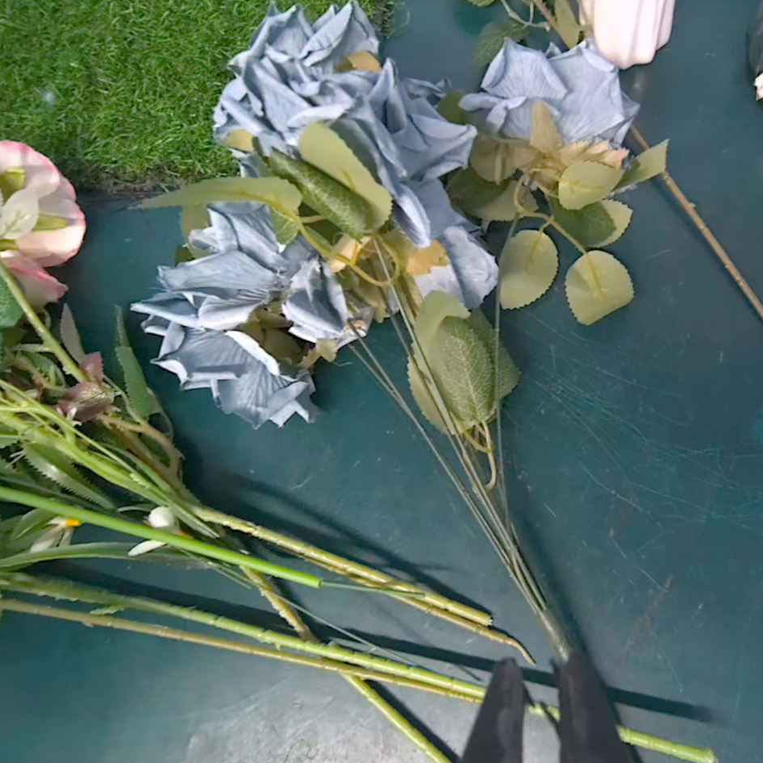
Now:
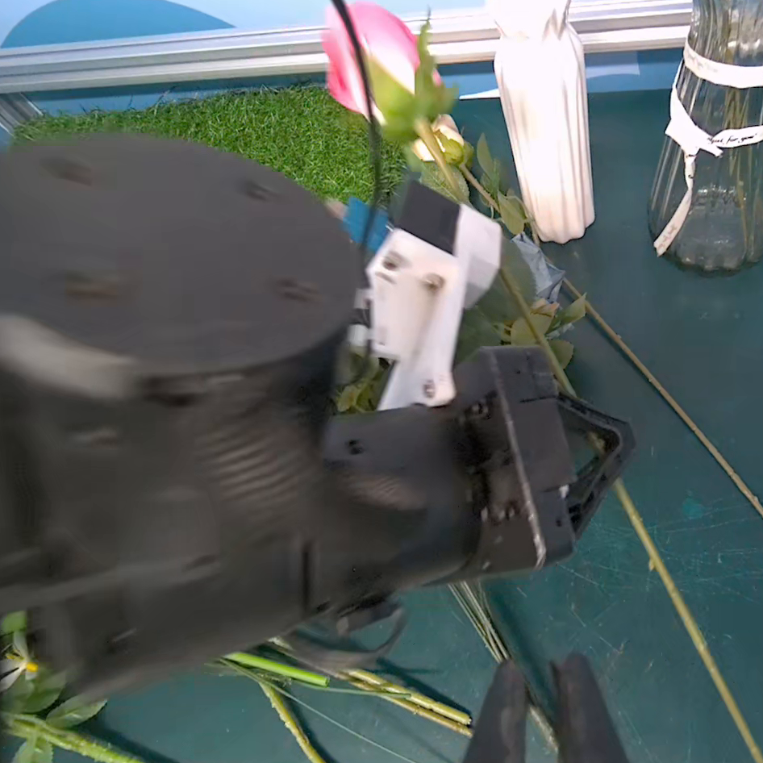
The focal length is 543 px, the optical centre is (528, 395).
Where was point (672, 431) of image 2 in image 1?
[749, 333]
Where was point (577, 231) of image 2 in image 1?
[645, 54]
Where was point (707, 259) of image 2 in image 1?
out of view
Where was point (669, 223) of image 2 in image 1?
out of view
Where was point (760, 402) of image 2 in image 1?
out of view
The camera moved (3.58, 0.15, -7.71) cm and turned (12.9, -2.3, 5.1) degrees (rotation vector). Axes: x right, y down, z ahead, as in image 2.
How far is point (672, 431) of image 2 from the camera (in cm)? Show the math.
In image 1: (749, 333)
Lens distortion: small
Without the rotation = (749, 333) rotated by (-12.9, 2.3, -5.1) degrees = (773, 435)
Shift in x = 773 - 672 = 101 px
Pixels from centre = 773 - 528 = 245 px
Depth = (focal length * move right - pixels from centre * move ahead) / shift = (543 * 3.58 - 245 * (-7.71)) / 101 = (1943.94 - (-1888.95)) / 101 = 3832.89 / 101 = 37.9 cm
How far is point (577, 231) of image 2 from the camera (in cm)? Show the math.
In image 1: (645, 54)
Lens distortion: small, but non-square pixels can throw off triangulation
Depth: about 44.7 cm
